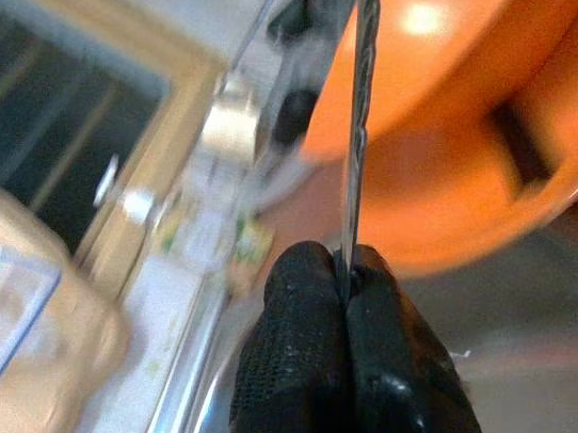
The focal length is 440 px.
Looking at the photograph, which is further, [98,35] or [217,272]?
[98,35]

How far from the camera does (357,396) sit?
2.36 inches

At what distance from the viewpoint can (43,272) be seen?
0.441 meters

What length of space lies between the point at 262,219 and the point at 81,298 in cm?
22.3

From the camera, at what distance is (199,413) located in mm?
408

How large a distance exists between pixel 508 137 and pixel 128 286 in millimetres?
459

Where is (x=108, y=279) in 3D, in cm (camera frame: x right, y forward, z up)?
(-21.6, 51.6, -7.6)

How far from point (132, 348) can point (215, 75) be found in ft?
1.500

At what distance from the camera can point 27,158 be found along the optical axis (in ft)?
1.971

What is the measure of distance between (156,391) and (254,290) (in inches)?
6.81

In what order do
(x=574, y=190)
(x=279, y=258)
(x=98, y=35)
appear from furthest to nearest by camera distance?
(x=98, y=35), (x=574, y=190), (x=279, y=258)

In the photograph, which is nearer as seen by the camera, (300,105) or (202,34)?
(300,105)

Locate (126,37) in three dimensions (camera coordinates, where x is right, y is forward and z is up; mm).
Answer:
(-267, 719, 293)

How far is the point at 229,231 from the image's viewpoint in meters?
0.453

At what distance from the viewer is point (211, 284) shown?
0.541 m

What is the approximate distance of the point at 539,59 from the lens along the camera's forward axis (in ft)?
0.606

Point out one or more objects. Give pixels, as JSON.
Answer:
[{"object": "thin rod", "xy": [359, 119]}]

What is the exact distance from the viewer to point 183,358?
492 mm
